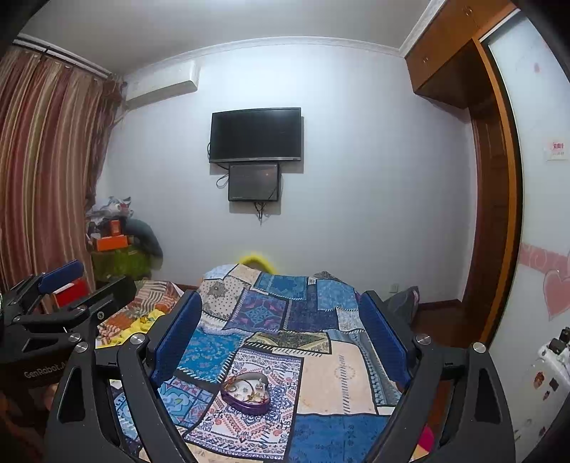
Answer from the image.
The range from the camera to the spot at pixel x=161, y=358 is 6 cm.
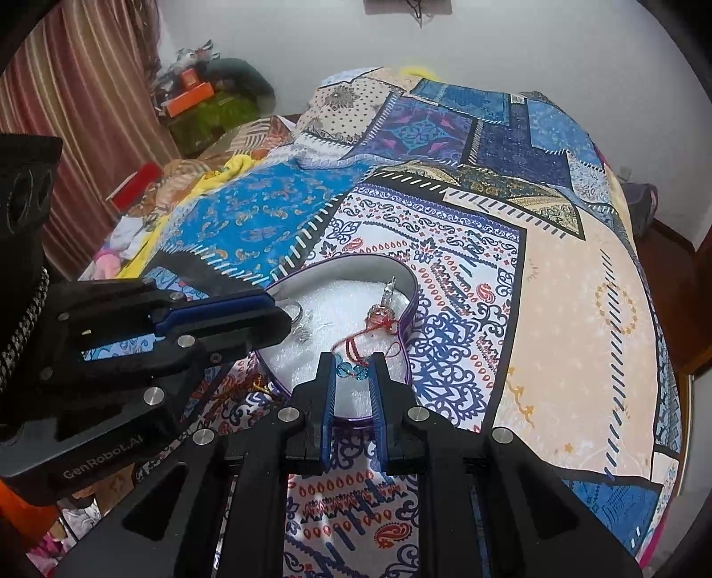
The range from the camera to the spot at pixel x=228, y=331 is 10 cm.
